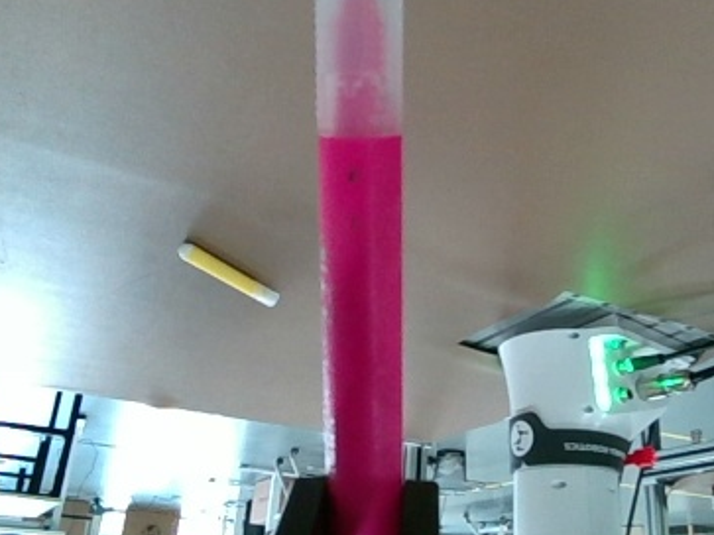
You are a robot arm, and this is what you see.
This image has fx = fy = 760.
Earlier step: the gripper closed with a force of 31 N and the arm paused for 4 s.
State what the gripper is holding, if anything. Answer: The gripper is holding a bright pink, marker-like stick with a pale, translucent end.
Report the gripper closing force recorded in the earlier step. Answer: 31 N
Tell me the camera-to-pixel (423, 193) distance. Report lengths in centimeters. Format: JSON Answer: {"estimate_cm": 59.0}
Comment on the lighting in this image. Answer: The lighting is uneven, with strong overexposed glare on the left side.
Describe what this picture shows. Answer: An upside-down view from a gripper shows a pink marker-like stick held up close, a yellow stick with pale ends on a brownish surface, and a white robot arm base with green lights in a workshop-like room.
